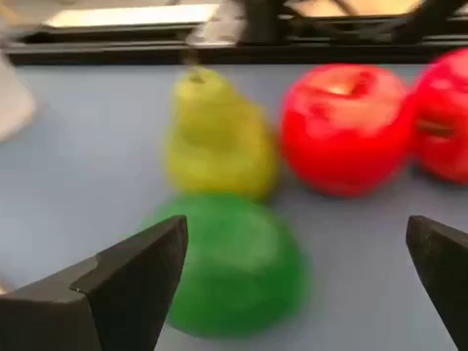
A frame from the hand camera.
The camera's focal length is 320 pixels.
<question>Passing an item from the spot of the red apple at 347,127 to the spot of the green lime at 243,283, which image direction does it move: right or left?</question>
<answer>Left.</answer>
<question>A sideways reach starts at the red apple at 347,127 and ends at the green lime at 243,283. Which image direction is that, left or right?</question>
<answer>Left.</answer>
